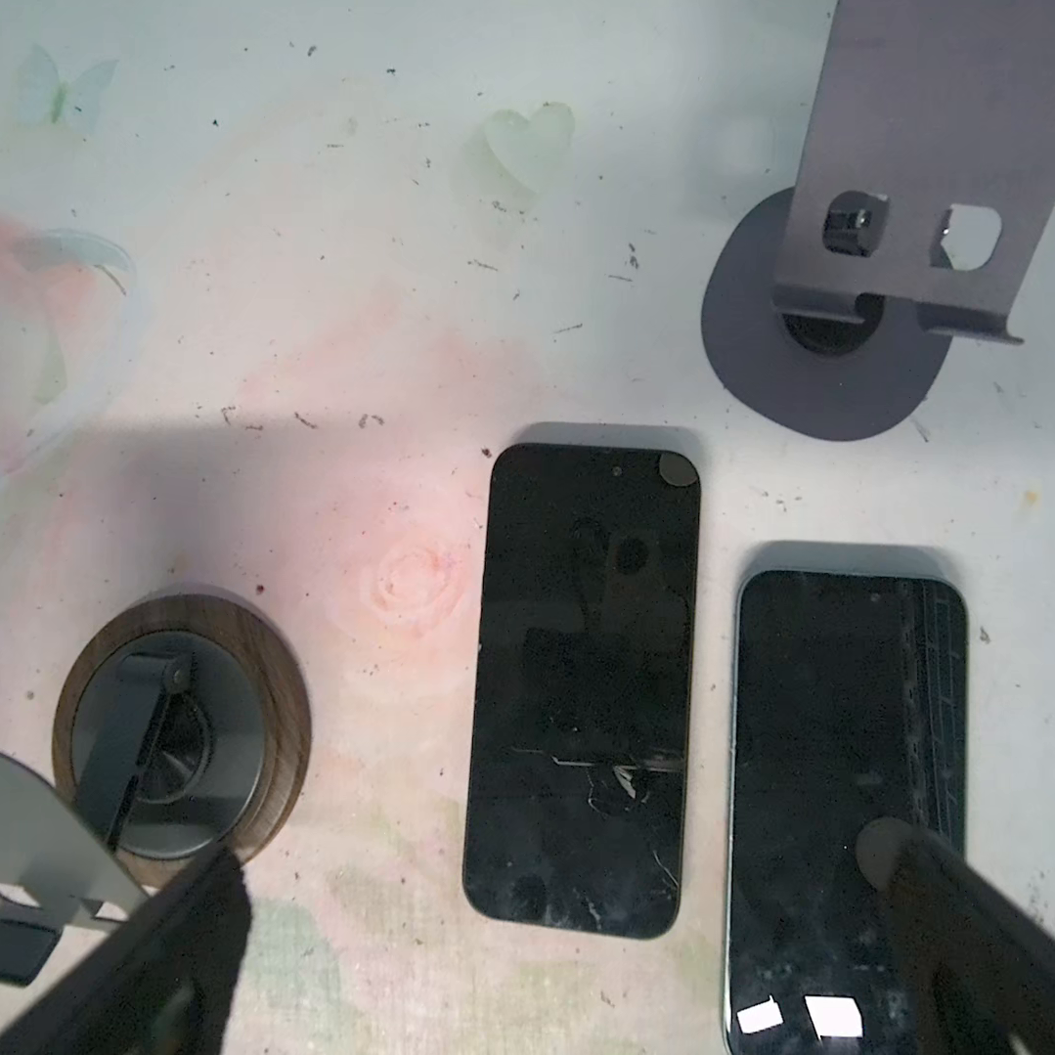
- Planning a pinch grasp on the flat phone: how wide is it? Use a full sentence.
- Measured across, the flat phone comes to 2.8 inches.
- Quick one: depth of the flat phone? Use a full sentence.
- The z-distance from the camera to the flat phone is 8.8 inches.
